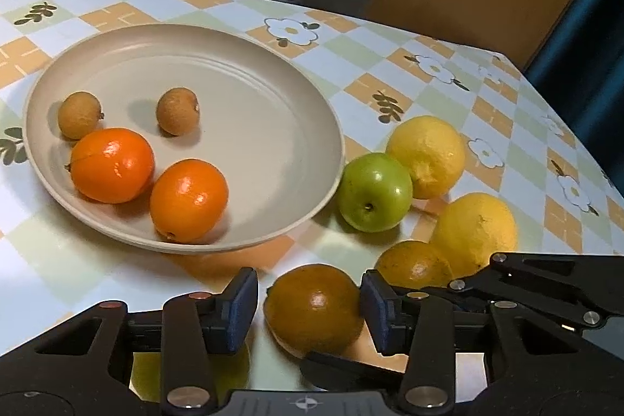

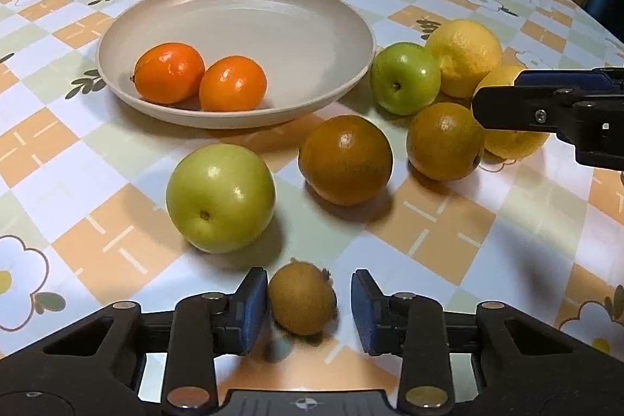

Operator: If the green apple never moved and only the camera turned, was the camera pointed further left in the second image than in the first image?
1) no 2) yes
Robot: 1) no
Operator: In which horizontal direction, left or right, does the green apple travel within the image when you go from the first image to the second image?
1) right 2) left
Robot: 2) left
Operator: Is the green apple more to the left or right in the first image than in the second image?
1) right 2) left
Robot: 1) right
